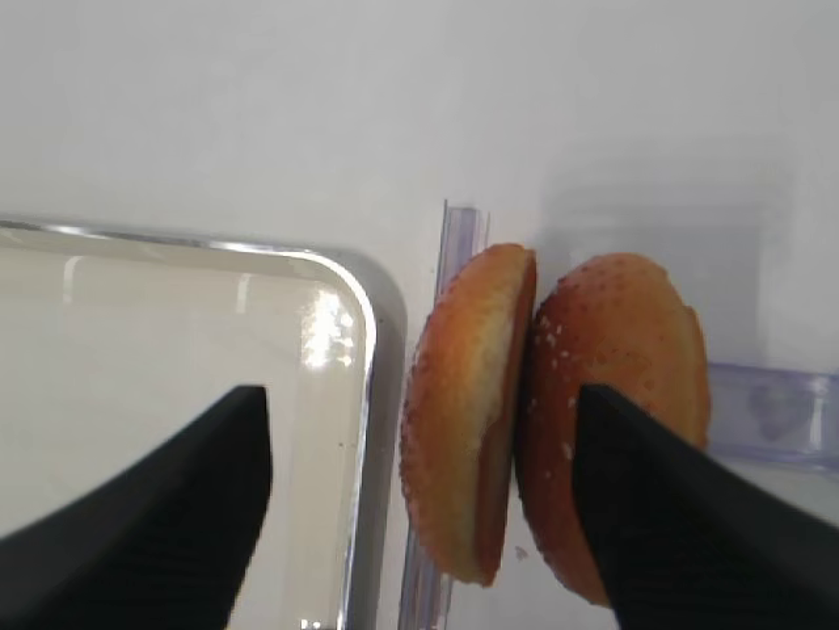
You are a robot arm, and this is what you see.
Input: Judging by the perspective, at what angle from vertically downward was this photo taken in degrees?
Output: 7
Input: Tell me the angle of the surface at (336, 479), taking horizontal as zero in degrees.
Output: 3
